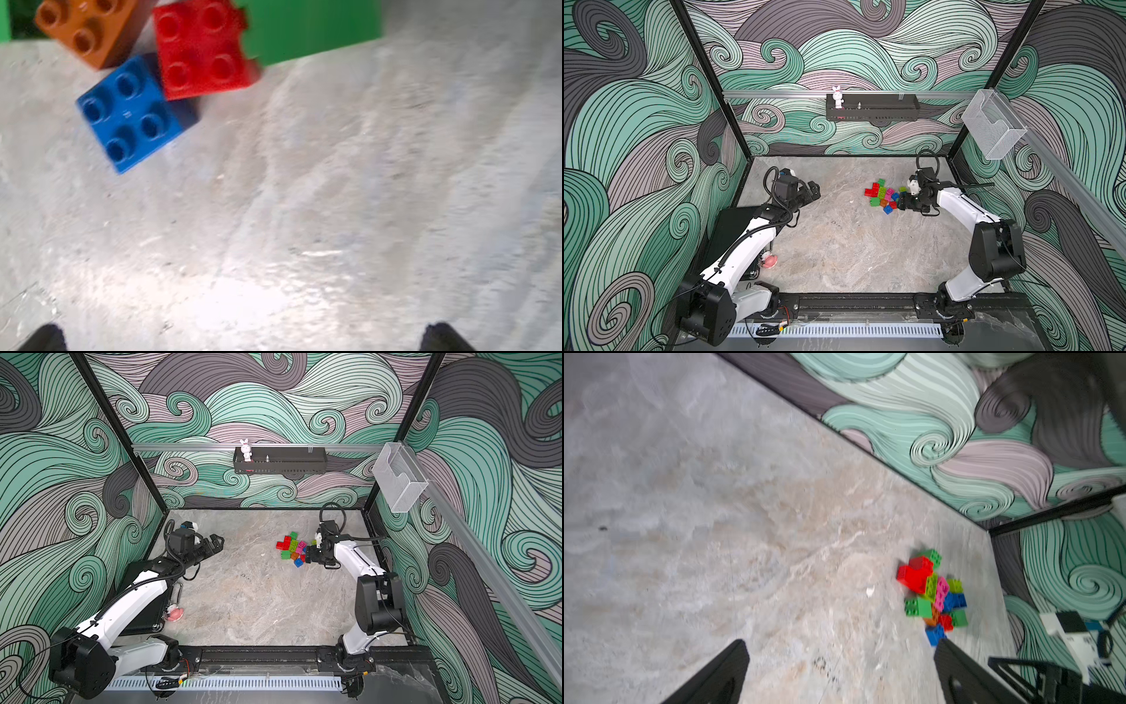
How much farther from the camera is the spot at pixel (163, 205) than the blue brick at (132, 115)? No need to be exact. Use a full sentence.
Subtracting the depth of the blue brick at (132, 115) from that of the spot at pixel (163, 205) gives 1 inch.
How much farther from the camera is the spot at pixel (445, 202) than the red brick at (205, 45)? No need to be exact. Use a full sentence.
Subtracting the depth of the red brick at (205, 45) from that of the spot at pixel (445, 202) gives 1 inch.
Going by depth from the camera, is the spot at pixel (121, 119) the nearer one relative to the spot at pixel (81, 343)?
yes
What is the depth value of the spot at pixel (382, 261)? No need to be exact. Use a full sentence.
The estimated depth of the spot at pixel (382, 261) from the camera is 7 inches.
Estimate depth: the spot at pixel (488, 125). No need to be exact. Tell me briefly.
The spot at pixel (488, 125) sits 7 inches from the camera.
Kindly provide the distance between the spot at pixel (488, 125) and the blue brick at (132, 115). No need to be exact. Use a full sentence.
Measured point to point, the spot at pixel (488, 125) and the blue brick at (132, 115) are 5 inches apart.
